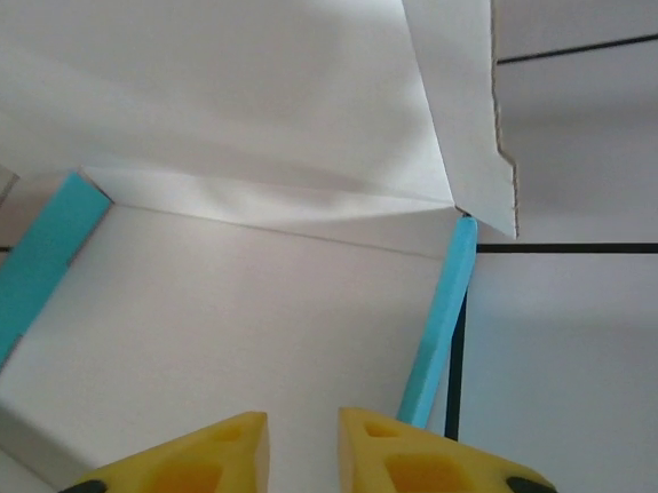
Query: If the jaws kept going straight ahead, would they pass within 1.4 inches of the paper box at (318, 122)? Return a boolean.
Result: False
Query: What's the approach-axis offset to the paper box at (318, 122) from the fingertips?
Result: Approx. 2.5 inches.
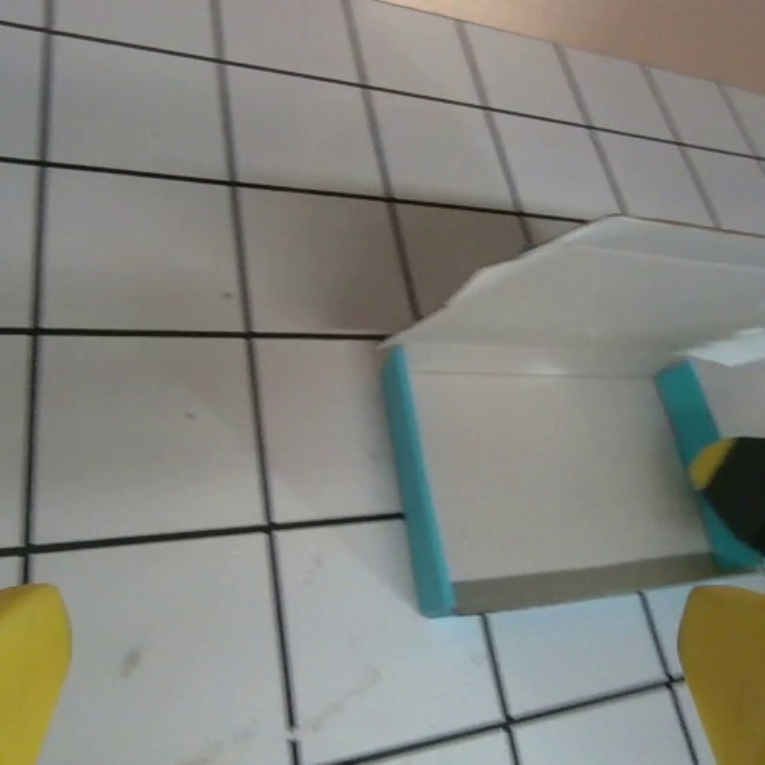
Query: What's the approach-axis offset to the paper box at (537, 397) from the fingertips?
Result: Approx. 10.4 inches.
